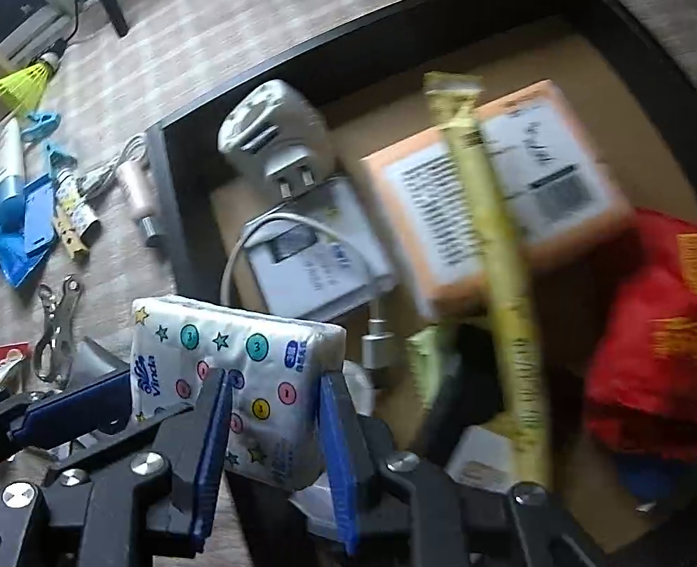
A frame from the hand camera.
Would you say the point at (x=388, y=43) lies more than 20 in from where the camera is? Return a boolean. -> false
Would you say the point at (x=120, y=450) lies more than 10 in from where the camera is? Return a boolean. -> false
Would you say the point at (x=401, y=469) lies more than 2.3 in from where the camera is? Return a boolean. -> true
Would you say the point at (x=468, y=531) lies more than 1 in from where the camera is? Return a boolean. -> true
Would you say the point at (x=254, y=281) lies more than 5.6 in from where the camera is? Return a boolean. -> true
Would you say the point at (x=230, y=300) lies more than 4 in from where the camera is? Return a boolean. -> true
